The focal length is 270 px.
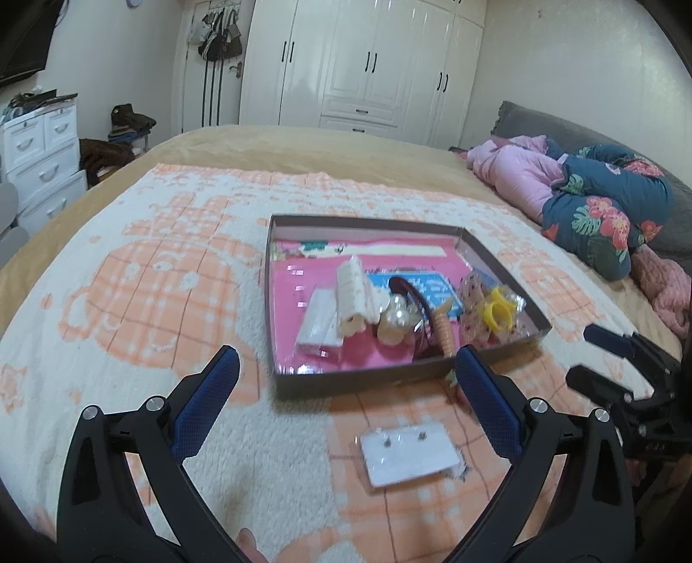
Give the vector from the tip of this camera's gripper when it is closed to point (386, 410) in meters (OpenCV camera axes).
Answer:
(0.031, 0.067, 0.052)

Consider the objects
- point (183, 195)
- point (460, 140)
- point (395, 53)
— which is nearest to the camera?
point (183, 195)

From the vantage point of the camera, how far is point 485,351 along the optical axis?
201mm

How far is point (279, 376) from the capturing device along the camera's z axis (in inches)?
6.20

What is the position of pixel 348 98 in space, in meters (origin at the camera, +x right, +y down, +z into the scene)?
(0.033, -1.707, 2.154)

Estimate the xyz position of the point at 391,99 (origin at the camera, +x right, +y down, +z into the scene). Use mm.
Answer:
(459, -1749, 2208)

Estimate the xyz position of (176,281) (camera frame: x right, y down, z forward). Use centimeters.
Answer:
(-18.0, 0.6, 24.5)

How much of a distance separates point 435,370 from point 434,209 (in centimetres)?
41.7

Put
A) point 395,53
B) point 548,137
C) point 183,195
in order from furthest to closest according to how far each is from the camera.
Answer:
point 395,53, point 548,137, point 183,195

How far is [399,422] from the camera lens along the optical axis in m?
0.174

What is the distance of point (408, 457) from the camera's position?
0.465 feet

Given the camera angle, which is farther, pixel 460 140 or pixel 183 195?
pixel 460 140

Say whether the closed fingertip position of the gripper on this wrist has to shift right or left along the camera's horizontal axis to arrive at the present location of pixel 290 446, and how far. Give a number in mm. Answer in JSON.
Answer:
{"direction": "left", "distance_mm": 36}

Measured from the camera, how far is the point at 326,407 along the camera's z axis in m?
0.177

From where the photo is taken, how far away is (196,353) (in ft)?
0.618

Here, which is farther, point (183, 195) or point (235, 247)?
point (183, 195)

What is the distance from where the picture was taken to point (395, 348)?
0.235 metres

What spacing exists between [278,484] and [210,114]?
10.972 ft

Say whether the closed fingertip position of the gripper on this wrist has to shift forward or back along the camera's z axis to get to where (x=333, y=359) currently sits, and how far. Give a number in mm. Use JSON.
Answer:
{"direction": "forward", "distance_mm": 84}

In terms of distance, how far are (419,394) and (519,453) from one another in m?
0.157

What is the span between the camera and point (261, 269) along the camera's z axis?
0.950 feet

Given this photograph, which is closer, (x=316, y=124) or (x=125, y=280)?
(x=125, y=280)

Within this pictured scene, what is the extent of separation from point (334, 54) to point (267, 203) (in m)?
2.406

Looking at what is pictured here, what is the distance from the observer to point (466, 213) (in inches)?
22.77

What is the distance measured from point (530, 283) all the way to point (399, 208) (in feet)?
0.911

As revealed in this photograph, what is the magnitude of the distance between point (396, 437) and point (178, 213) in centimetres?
41.8

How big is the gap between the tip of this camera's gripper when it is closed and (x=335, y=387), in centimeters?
6.6
